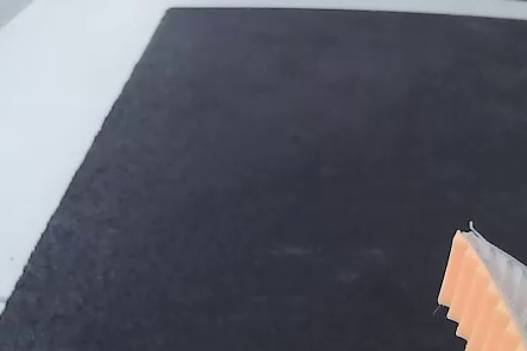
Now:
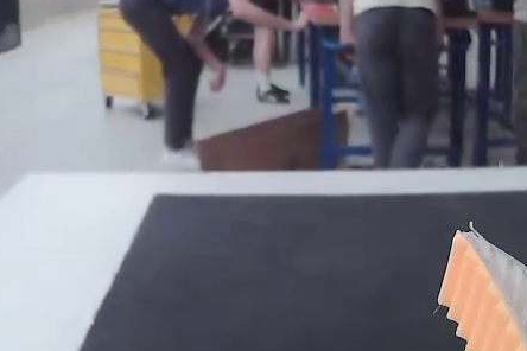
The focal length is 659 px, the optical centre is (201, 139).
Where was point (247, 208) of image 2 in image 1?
[262, 19]
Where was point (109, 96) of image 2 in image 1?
out of view
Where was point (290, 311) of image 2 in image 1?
[309, 115]
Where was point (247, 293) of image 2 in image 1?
[263, 97]
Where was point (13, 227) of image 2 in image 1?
[20, 46]
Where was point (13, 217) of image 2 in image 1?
[20, 38]
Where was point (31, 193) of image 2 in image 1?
[39, 15]
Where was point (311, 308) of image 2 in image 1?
[331, 113]
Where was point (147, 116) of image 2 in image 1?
out of view
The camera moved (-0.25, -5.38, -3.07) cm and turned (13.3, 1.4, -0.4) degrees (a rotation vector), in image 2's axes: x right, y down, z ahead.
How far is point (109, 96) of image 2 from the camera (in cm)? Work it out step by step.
Match in image 1: out of view, so can't triangulate
Estimated depth: about 587.6 cm
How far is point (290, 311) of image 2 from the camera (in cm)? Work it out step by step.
Match in image 1: (309, 115)
Lens distortion: too large to triangulate
Estimated depth: about 65.1 cm
